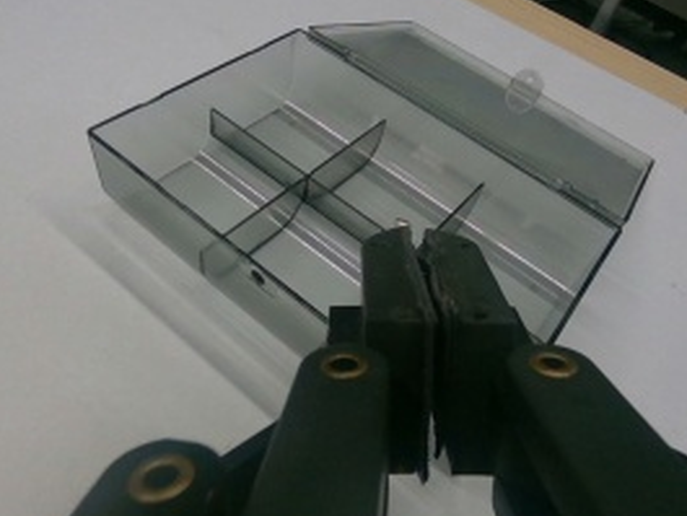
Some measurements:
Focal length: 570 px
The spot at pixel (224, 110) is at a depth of 274 millimetres.
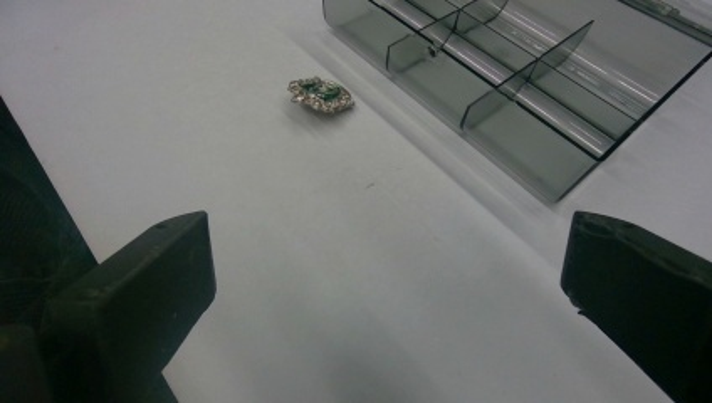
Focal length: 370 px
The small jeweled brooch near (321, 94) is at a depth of 206 millimetres.
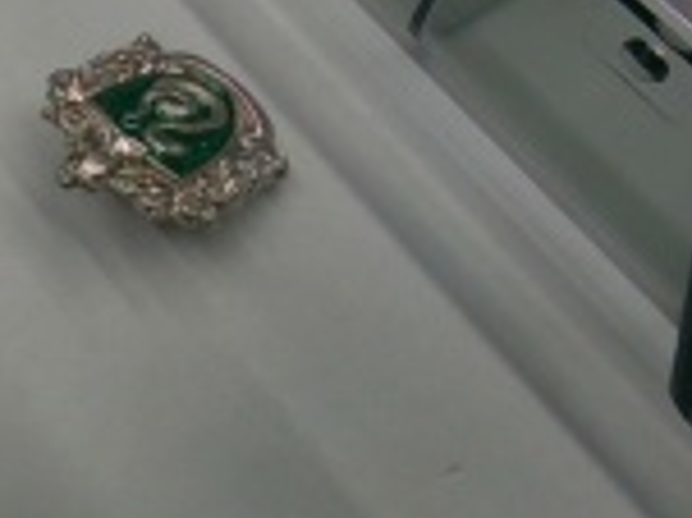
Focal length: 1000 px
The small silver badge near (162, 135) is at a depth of 144 millimetres.
